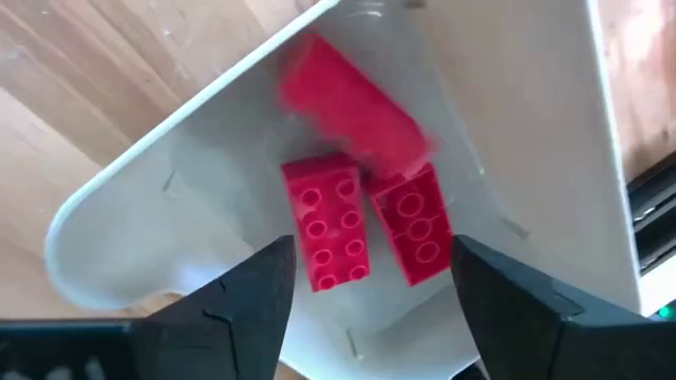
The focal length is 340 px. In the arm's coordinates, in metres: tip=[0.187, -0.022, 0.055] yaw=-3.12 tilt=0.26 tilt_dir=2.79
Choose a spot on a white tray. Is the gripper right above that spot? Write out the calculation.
White tray: pixel (190, 201)
Spot straight below the gripper: (344, 190)
Gap right in the picture: about -0.068 m
Gap up in the picture: about -0.011 m
Picture right, in the arm's axes = (cos(yaw), sin(yaw)) = (cos(-3.12), sin(-3.12)) = (-1.000, -0.022)
Picture up, in the arm's axes = (-sin(yaw), cos(yaw)) = (0.022, -1.000)
Move = gap right * picture right + gap up * picture up = -0.068 * (-1.000, -0.022) + (-0.011) * (0.022, -1.000) = (0.068, 0.012) m
Target = tip + move = (0.187, -0.022) + (0.068, 0.012) = (0.255, -0.010) m
Length of the move = sqrt(0.068^2 + 0.012^2) = 0.069 m
Lined up (within 0.02 m)? 0.069 >= 0.02, so no
